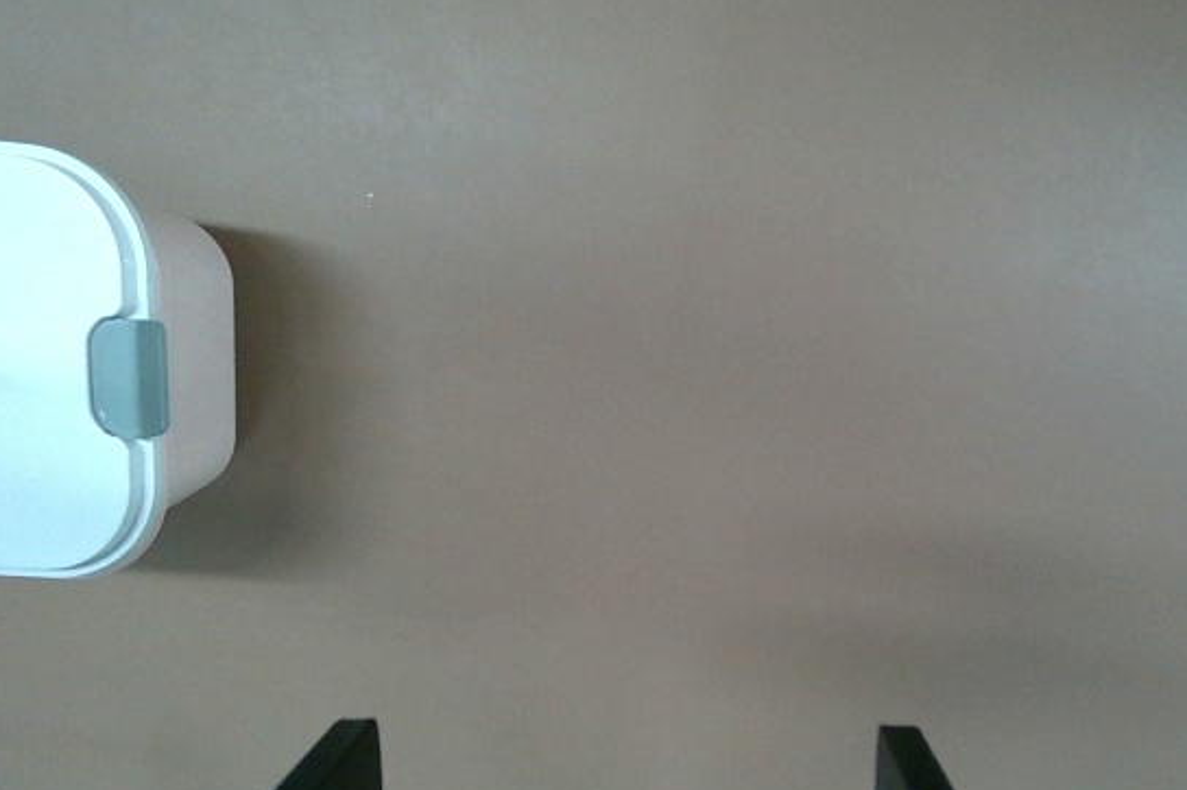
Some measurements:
> Longest visible extent of the grey clip? Round it. Spell it out.
Three inches
> Say the depth of the grey clip. Round it. Spell it out.
Eighteen inches
